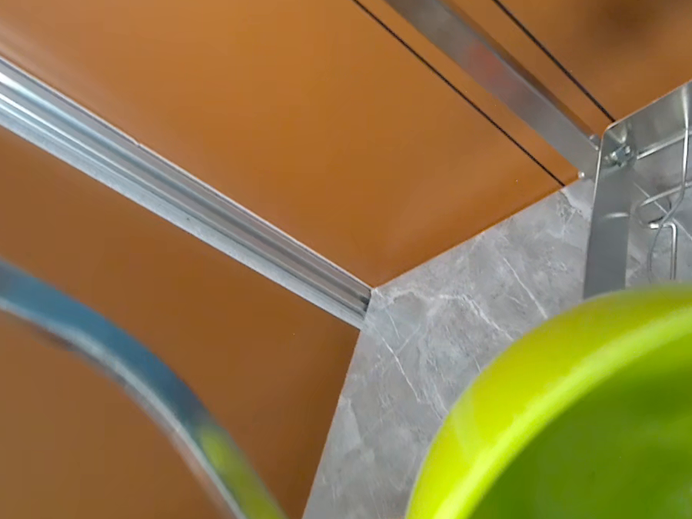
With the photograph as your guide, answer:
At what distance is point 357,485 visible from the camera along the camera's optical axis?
18.97 inches

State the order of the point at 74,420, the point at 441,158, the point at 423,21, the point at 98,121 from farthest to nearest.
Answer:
the point at 98,121
the point at 74,420
the point at 441,158
the point at 423,21

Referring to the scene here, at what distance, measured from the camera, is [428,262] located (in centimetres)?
57.4

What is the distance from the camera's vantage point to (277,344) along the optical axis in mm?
660

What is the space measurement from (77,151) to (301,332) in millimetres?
315

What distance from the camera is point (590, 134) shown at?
0.967 ft

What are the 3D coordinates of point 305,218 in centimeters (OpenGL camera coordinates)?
(-4.5, 4.6, -63.4)

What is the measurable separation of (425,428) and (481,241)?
0.177 m

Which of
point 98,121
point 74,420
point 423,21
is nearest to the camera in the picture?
point 423,21

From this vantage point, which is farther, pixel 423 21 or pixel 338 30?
pixel 338 30

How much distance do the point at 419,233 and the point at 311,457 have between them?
28.6 cm

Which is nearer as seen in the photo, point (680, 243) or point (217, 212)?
point (680, 243)

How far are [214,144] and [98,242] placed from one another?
163mm

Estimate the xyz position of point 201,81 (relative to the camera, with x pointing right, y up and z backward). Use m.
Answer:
(-0.132, 0.156, -0.509)

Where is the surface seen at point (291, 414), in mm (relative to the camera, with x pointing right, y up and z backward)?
(-62, -175, -640)

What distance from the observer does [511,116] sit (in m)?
0.418

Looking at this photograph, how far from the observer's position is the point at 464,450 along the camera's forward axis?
81 mm

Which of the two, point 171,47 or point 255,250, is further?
point 255,250

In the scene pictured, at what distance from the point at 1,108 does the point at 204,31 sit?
0.882ft

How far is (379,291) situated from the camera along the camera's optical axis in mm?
658

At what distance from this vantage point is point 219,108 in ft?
1.738

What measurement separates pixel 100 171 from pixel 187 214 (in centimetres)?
9.8

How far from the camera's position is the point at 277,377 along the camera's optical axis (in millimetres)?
647
